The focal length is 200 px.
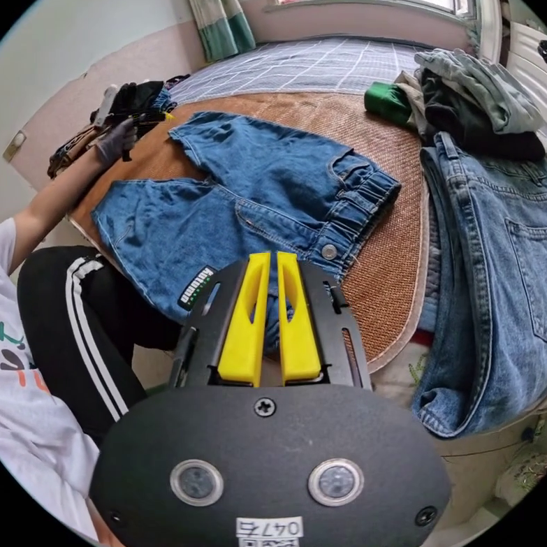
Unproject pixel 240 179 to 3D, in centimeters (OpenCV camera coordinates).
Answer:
(-6.4, -17.8, 34.4)

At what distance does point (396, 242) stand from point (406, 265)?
0.04m

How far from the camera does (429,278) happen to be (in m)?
0.22

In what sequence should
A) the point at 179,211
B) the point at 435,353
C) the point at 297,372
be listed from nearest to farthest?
the point at 297,372, the point at 435,353, the point at 179,211

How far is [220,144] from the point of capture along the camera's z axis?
16.28 inches

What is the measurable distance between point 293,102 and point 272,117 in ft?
0.36

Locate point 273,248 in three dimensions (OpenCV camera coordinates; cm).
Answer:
(0.0, -3.4, 26.6)

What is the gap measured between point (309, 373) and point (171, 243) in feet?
1.15

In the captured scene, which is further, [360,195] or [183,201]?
[183,201]

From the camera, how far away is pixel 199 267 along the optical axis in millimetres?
297

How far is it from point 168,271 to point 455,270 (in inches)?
16.93

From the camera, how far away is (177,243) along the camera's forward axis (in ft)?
1.08

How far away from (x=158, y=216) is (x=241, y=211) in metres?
0.21

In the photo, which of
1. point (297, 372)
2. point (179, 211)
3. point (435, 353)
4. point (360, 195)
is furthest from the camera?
point (179, 211)

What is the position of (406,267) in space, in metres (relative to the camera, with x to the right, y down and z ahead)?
(0.182, -0.006, 0.231)

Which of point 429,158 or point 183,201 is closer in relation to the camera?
point 429,158

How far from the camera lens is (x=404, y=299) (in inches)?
8.42

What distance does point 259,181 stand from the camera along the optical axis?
324 mm

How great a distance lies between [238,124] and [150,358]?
3.845 feet

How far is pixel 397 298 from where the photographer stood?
8.68 inches

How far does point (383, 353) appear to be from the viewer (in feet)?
0.65

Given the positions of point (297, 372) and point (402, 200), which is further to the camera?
point (402, 200)

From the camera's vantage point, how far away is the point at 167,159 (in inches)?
19.23
